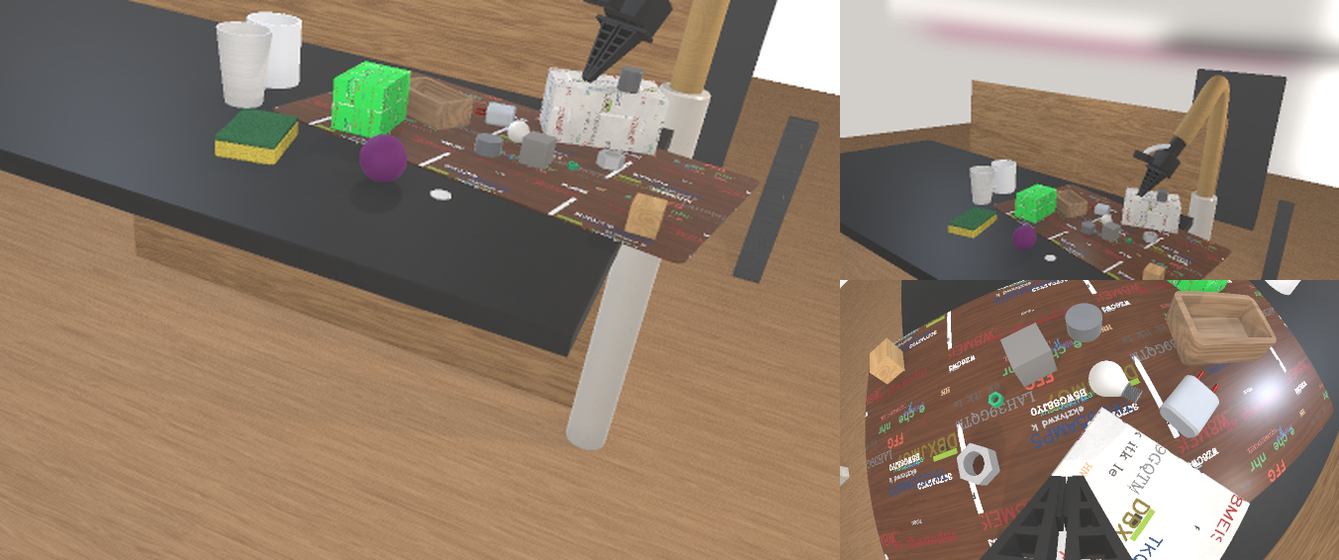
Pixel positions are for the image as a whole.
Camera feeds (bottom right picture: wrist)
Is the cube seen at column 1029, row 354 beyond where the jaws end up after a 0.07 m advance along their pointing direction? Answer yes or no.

Yes.

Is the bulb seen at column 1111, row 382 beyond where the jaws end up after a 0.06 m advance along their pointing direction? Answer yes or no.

Yes.

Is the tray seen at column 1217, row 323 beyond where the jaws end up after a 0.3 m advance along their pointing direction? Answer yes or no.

No.

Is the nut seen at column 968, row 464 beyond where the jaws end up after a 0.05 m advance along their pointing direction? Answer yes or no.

Yes.

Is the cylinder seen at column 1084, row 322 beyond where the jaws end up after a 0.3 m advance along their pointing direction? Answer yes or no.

No.

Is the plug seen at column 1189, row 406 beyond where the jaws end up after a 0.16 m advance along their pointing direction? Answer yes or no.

No.

